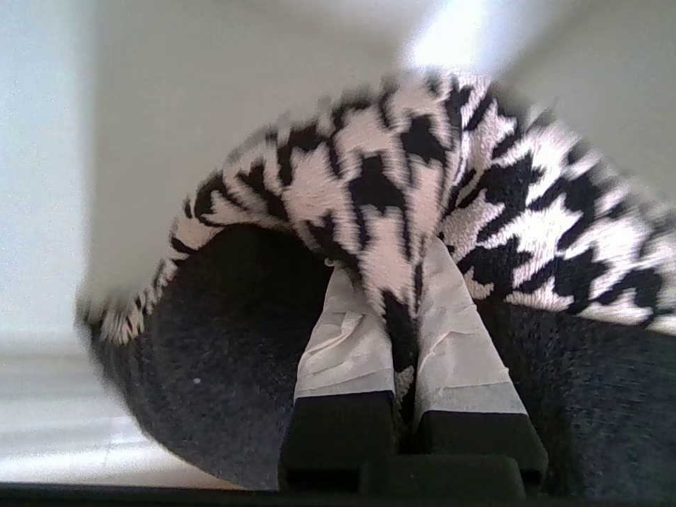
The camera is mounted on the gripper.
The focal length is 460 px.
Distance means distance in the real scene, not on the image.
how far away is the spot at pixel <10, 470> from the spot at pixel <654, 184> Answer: About 71.0cm
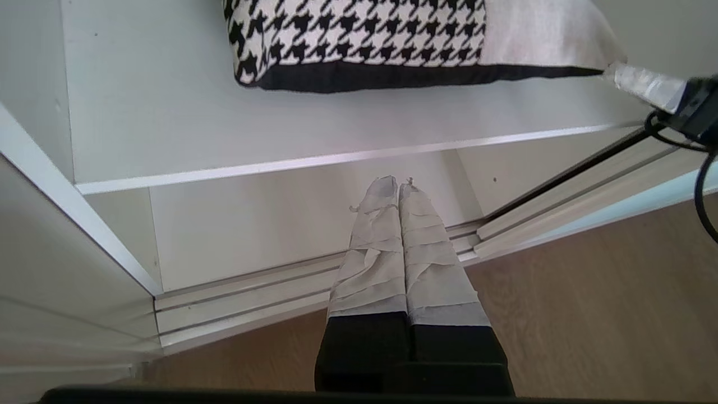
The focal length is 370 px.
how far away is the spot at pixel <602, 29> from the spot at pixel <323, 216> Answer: About 56.7cm
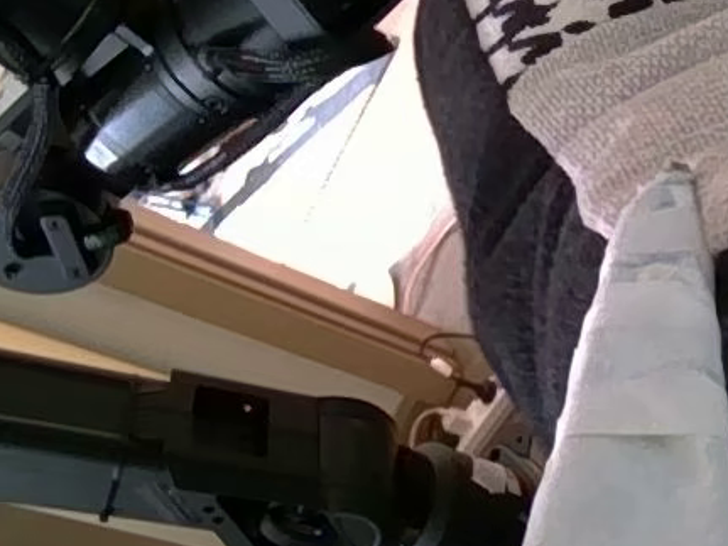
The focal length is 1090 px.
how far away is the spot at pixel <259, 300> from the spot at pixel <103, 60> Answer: About 109.5cm
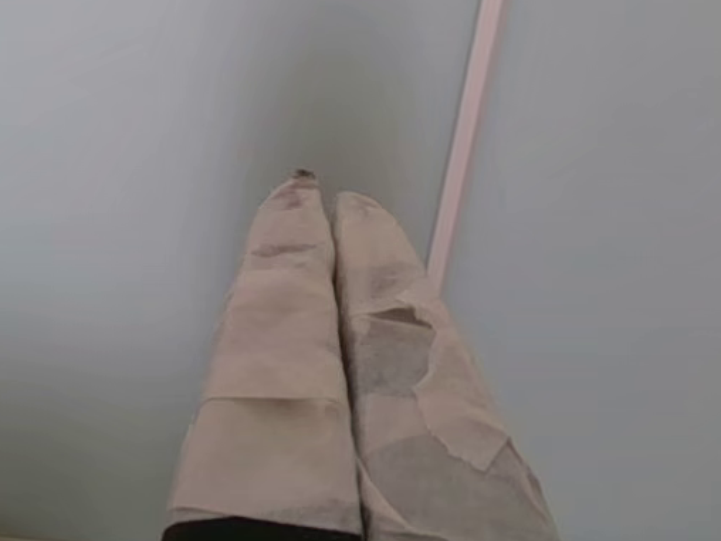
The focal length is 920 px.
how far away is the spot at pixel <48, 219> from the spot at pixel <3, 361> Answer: About 13.1cm
